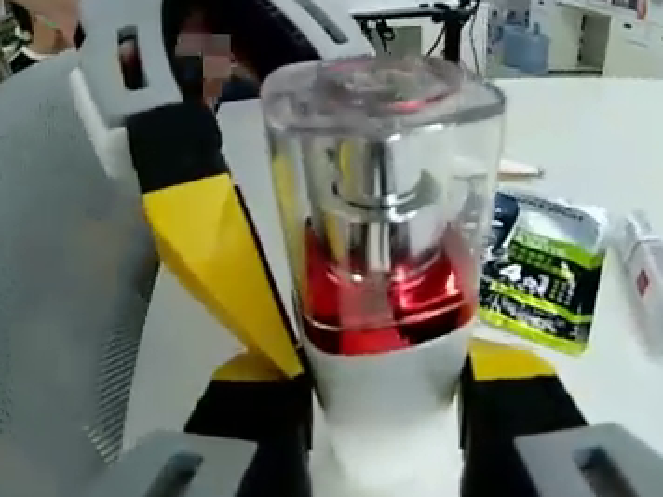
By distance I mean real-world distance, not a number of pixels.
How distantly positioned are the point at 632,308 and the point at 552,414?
193 millimetres

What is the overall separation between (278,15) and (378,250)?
90 millimetres

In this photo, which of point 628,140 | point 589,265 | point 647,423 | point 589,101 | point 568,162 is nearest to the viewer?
point 647,423

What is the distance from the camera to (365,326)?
0.073 meters

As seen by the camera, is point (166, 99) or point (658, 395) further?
point (658, 395)

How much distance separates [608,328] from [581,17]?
378.4 cm

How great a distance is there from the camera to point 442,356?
0.266ft

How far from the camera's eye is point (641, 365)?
0.545 ft

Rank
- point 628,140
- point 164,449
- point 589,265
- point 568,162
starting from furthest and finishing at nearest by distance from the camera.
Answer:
point 628,140 > point 568,162 > point 589,265 > point 164,449

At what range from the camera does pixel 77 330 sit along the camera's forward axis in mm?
227

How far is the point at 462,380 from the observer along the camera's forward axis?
0.093 meters

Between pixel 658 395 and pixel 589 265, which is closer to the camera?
pixel 658 395

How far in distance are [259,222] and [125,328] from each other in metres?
0.138

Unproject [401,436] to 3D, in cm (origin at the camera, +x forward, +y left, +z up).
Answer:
(9.6, -1.7, -5.2)

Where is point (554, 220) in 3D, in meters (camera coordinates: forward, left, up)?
(0.271, -0.173, 0.016)

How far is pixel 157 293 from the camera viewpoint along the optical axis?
10.06 inches

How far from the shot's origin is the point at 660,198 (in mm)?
280

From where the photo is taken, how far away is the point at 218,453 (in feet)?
0.208

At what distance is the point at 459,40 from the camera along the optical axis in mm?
678

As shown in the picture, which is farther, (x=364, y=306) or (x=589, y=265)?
(x=589, y=265)

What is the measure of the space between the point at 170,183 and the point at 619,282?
0.270 metres

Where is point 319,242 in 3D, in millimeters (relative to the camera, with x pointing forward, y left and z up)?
(66, 2, 1)

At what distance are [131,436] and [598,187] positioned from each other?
41.6 cm
